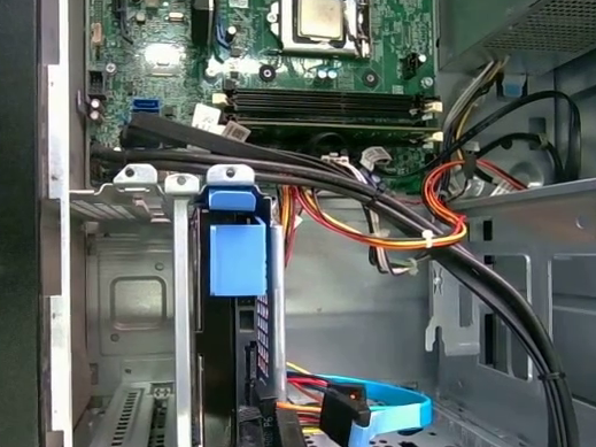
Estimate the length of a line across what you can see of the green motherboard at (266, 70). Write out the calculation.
Physical span ≈ 24.5 cm
Opposite edges: (88, 70), (435, 70)
Apparent span = 435 - 88 = 347 px
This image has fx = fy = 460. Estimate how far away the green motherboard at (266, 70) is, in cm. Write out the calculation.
Depth = focal length · physical span / apparent span = 460 · 24.5 / 347 = 32.5 cm
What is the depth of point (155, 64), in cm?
30.2
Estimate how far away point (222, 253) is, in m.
0.165
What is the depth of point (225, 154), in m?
0.238
